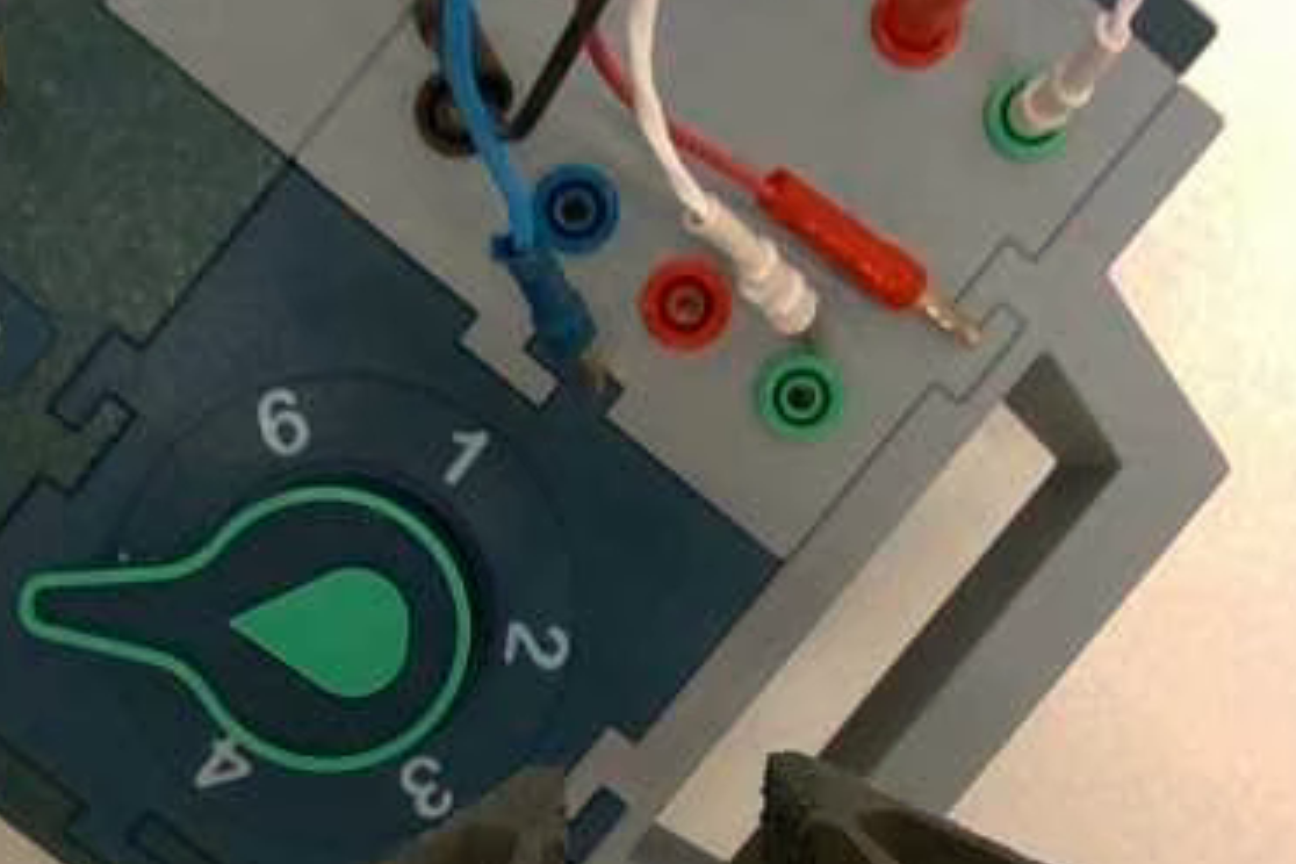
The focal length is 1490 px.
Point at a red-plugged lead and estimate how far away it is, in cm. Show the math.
Position in the image: (855, 249)
Endpoints: (759, 185), (977, 335)
Apparent size = √((977 − 759)² + (335 − 185)²) = 265 px
Actual size ≈ 4.2 cm
Depth = focal length × actual size / apparent size = 1490 × 4.2 / 265 = 23.6 cm
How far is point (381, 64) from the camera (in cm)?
22.8
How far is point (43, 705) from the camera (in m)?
0.234
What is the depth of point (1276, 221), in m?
0.324
